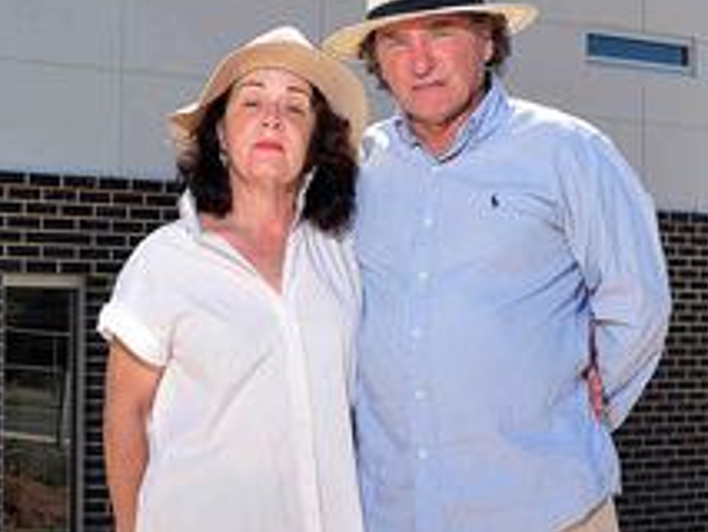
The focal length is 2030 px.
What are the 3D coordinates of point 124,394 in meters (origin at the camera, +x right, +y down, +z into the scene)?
(-0.49, 0.27, 4.31)

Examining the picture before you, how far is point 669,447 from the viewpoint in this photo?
12.7 metres

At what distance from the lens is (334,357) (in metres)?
4.30

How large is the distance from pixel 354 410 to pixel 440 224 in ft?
1.47

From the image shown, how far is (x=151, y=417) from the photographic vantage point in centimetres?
432

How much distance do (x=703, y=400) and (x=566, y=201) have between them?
872 centimetres

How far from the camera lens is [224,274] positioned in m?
4.27

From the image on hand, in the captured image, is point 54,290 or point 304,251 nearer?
point 304,251

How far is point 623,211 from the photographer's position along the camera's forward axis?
444cm

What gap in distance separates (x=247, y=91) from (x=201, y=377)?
2.21ft

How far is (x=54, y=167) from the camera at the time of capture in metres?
9.98

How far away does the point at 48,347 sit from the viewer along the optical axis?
1013cm

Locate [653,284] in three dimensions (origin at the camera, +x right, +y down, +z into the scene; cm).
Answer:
(65, 4, 442)

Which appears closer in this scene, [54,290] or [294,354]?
[294,354]

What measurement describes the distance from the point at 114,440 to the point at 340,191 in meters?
0.74

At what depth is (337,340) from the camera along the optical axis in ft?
14.2

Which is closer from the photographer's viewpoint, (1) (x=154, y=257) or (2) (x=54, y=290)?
(1) (x=154, y=257)

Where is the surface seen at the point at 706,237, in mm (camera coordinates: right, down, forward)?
(2226, -181, 12938)

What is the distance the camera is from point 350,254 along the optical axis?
4.46 meters

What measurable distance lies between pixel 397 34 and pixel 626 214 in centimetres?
70

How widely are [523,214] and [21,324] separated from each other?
19.6 feet
